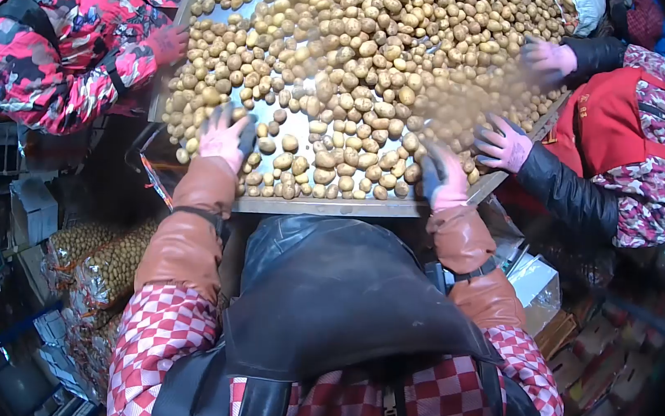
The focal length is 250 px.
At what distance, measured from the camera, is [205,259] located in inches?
13.02

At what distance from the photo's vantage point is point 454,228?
0.38m

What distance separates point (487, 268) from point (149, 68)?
0.76 meters

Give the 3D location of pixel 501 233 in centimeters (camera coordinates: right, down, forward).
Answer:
(63.7, 10.5, 79.9)

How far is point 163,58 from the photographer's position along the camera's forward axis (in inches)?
15.79

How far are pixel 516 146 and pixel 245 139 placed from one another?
0.58 metres

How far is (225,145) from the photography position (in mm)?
461

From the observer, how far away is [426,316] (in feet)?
0.61

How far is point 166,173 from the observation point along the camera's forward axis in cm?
67.2

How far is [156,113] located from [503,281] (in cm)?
81.5

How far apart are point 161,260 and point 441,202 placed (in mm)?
433

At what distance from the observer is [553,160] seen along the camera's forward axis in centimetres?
38.7

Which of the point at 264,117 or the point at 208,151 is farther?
the point at 264,117

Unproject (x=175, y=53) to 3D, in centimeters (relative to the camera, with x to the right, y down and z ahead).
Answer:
(-35.8, -34.6, 41.4)

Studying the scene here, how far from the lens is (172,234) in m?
0.32

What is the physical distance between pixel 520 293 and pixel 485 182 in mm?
456

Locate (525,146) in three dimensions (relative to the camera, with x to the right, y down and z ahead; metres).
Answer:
(0.434, -0.128, 0.432)

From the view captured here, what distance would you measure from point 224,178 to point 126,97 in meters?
0.46

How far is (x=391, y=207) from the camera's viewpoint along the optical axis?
51.0cm
